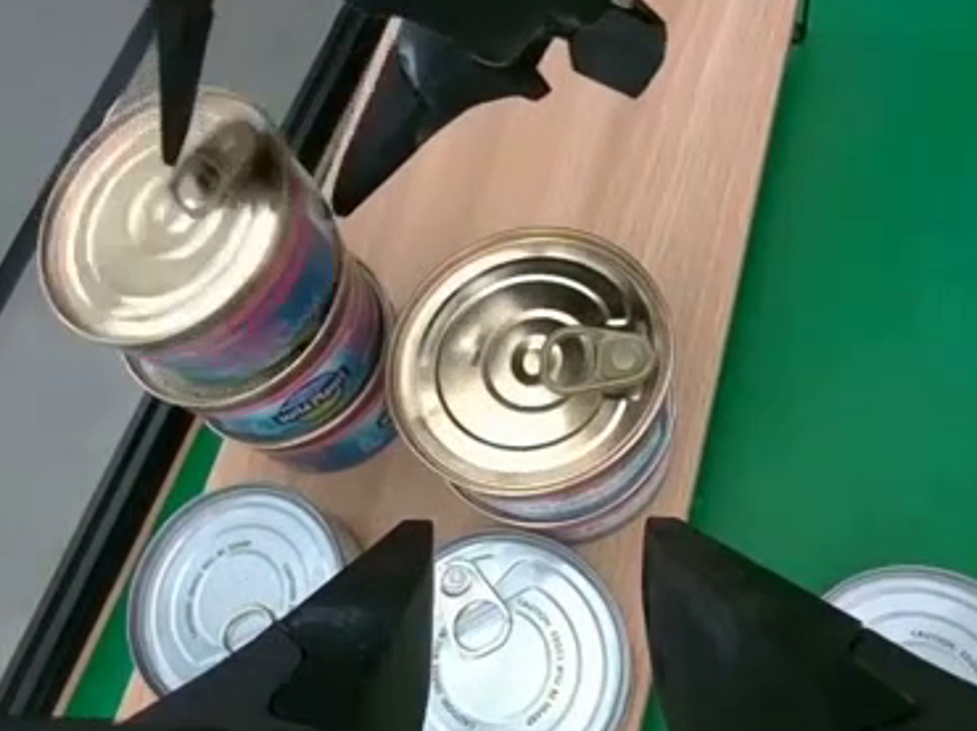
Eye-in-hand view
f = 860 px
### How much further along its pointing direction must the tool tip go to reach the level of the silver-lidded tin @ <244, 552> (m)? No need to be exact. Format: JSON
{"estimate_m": 0.18}

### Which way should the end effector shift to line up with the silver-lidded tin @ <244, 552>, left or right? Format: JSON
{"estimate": "left"}

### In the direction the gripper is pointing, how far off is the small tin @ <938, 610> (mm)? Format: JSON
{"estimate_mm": 146}

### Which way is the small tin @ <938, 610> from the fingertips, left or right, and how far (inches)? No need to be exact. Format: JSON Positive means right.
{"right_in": 6}

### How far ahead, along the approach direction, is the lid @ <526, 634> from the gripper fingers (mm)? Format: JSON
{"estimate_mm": 136}

